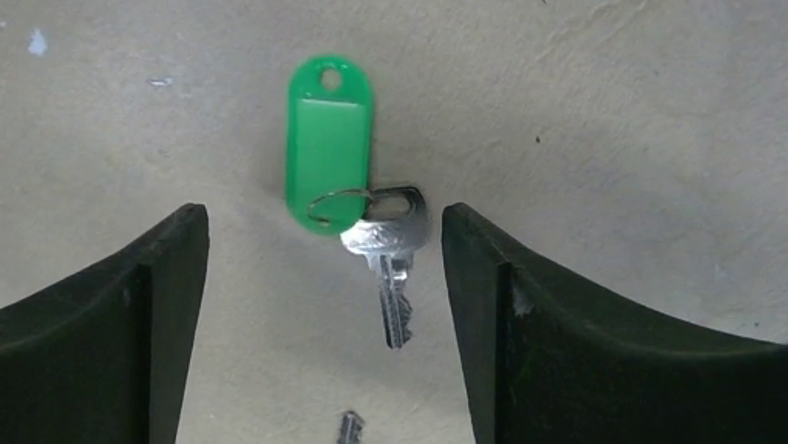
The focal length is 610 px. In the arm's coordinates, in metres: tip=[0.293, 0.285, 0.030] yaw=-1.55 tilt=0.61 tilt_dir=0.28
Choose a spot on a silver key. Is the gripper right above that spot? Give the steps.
Silver key: at (388, 240)
Where the gripper would land: (333, 196)
Offset right in the picture: about 0.015 m
Offset up in the picture: about -0.013 m
Picture right, in the arm's axes = (cos(yaw), sin(yaw)) = (cos(-1.55), sin(-1.55)) = (0.021, -1.000)
Picture up, in the arm's axes = (-sin(yaw), cos(yaw)) = (1.000, 0.021)
Move = offset right * picture right + offset up * picture up = 0.015 * (0.021, -1.000) + (-0.013) * (1.000, 0.021) = (-0.013, -0.015) m
New position = tip + move = (0.293, 0.285) + (-0.013, -0.015) = (0.280, 0.270) m
Length of the move = sqrt((-0.013)^2 + (-0.015)^2) = 0.01985 m
Lined up (within 0.02 m)? 0.01985 < 0.02, so yes
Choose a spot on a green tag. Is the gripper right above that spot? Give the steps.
Green tag: at (329, 93)
Where the gripper would land: (333, 196)
Offset right in the picture: about -0.001 m
Offset up in the picture: about 0.028 m
Picture right, in the arm's axes = (cos(yaw), sin(yaw)) = (cos(-1.55), sin(-1.55)) = (0.021, -1.000)
Picture up, in the arm's axes = (-sin(yaw), cos(yaw)) = (1.000, 0.021)
Move = offset right * picture right + offset up * picture up = -0.001 * (0.021, -1.000) + 0.028 * (1.000, 0.021) = (0.028, 0.002) m
New position = tip + move = (0.293, 0.285) + (0.028, 0.002) = (0.321, 0.287) m
Length of the move = sqrt(0.028^2 + 0.002^2) = 0.028 m
Lined up (within 0.02 m)? 0.028 >= 0.02, so no
